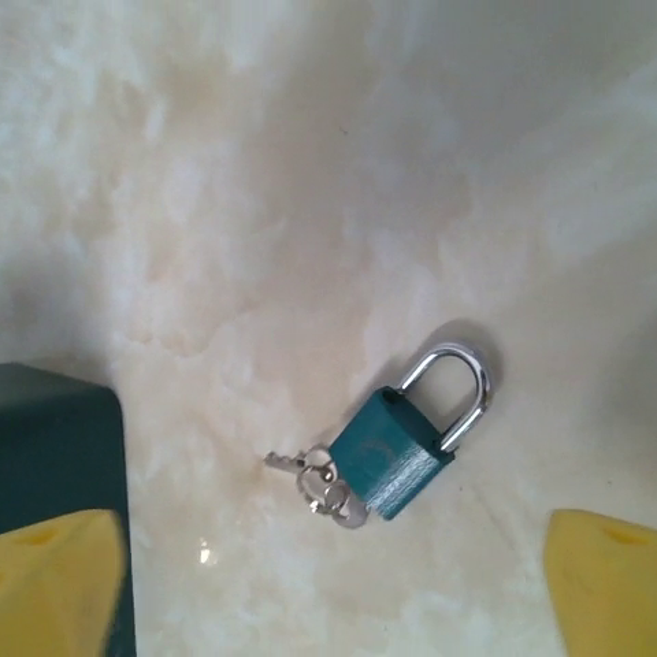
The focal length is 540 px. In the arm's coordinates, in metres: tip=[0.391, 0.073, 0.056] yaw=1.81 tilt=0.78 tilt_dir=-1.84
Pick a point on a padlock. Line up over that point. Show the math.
Padlock: pixel (400, 453)
Going straight down, the gripper lands at: (454, 469)
Error right in the picture ≈ -0.011 m
Error up in the picture ≈ 0.004 m
Picture right, in the arm's axes = (cos(yaw), sin(yaw)) = (cos(1.81), sin(1.81)) = (-0.237, 0.972)
Picture up, in the arm's axes = (-sin(yaw), cos(yaw)) = (-0.972, -0.237)
Move = error right × picture right + error up × picture up = -0.011 × (-0.237, 0.972) + 0.004 × (-0.972, -0.237) = (-0.001, -0.012) m
Target = tip + move = (0.391, 0.073) + (-0.001, -0.012) = (0.390, 0.061) m
Distance to move = √((-0.001)² + (-0.012)²) = 0.012 m
Lined up to begin with (within 0.02 m)? 0.012 < 0.02, so yes
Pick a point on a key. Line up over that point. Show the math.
Key: pixel (297, 464)
Going straight down, the gripper lands at: (454, 469)
Error right in the picture ≈ -0.054 m
Error up in the picture ≈ -0.011 m
Picture right, in the arm's axes = (cos(yaw), sin(yaw)) = (cos(1.81), sin(1.81)) = (-0.237, 0.972)
Picture up, in the arm's axes = (-sin(yaw), cos(yaw)) = (-0.972, -0.237)
Move = error right × picture right + error up × picture up = -0.054 × (-0.237, 0.972) + (-0.011) × (-0.972, -0.237) = (0.023, -0.050) m
Target = tip + move = (0.391, 0.073) + (0.023, -0.050) = (0.414, 0.023) m
Distance to move = √(0.023² + (-0.050)²) = 0.055 m
Lined up to begin with (within 0.02 m)? 0.055 ≥ 0.02, so no
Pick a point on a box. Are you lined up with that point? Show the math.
Box: pixel (2, 438)
Going straight down, the gripper lands at: (454, 469)
Error right in the picture ≈ -0.151 m
Error up in the picture ≈ -0.010 m (measured in the arm's xy plane; from this camera angle, the point appears above the landing spot)
Picture right, in the arm's axes = (cos(yaw), sin(yaw)) = (cos(1.81), sin(1.81)) = (-0.237, 0.972)
Picture up, in the arm's axes = (-sin(yaw), cos(yaw)) = (-0.972, -0.237)
Move = error right × picture right + error up × picture up = -0.151 × (-0.237, 0.972) + (-0.010) × (-0.972, -0.237) = (0.046, -0.144) m
Target = tip + move = (0.391, 0.073) + (0.046, -0.144) = (0.437, -0.071) m
Distance to move = √(0.046² + (-0.144)²) = 0.151 m
Lined up (within 0.02 m)? 0.151 ≥ 0.02, so no
